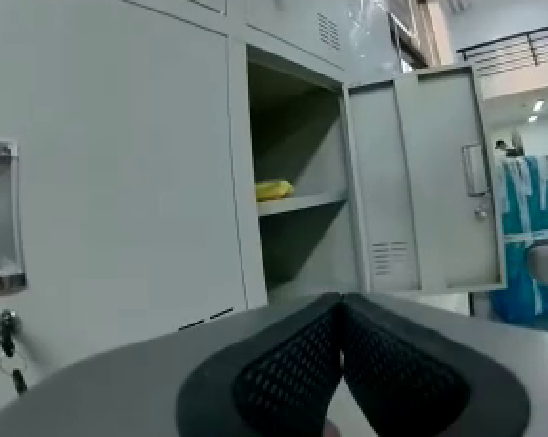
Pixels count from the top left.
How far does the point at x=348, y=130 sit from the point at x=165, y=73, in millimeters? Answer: 352mm
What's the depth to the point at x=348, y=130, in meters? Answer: 0.506m
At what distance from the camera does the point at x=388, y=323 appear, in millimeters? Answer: 86mm
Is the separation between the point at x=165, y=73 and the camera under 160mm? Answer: No
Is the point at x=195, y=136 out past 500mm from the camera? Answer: No
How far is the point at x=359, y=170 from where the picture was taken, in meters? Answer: 0.520m
